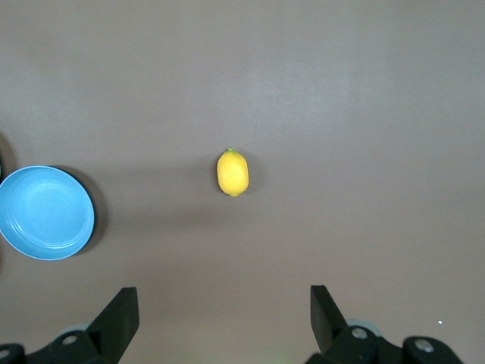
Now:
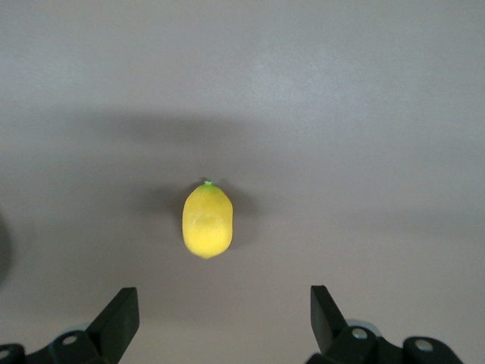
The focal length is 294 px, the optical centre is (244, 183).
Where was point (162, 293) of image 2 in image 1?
[206, 231]
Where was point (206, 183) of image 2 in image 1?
[229, 149]
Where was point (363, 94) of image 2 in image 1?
[316, 84]
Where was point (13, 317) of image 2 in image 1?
[108, 261]
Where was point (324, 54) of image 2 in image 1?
[289, 64]
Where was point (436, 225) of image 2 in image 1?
[377, 161]
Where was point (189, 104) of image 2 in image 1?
[212, 104]
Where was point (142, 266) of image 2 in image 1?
[192, 213]
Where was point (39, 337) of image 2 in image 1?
[126, 274]
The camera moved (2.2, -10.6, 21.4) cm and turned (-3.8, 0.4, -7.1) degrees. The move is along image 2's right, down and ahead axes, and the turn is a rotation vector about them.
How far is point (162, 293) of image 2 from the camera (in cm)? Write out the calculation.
Same point in image 1: (206, 231)
Lens distortion: small
Corrected for the turn = (206, 231) rotated by (3.8, -0.4, 7.1) degrees = (200, 206)
Parallax in y = 206 - 293 = -87 px
Pixels from centre = 206 - 183 = 23 px
Depth = (focal length · move down - pixels from centre · move ahead) / parallax = (294 · (-10.6) - 23 · 21.4) / (-87) = (-3116.4 - 492.2) / (-87) = -3608.6 / (-87) = 41.5 cm
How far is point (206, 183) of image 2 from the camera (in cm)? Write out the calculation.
Same point in image 1: (229, 149)
Lens distortion: small
Corrected for the turn = (229, 149) rotated by (3.8, -0.4, 7.1) degrees = (232, 127)
Parallax in y = 127 - 183 = -56 px
Pixels from centre = 127 - 183 = -56 px
Depth = (focal length · move down - pixels from centre · move ahead) / parallax = (294 · (-10.6) - (-56) · 21.4) / (-56) = (-3116.4 - (-1198.4)) / (-56) = -1918 / (-56) = 34.2 cm
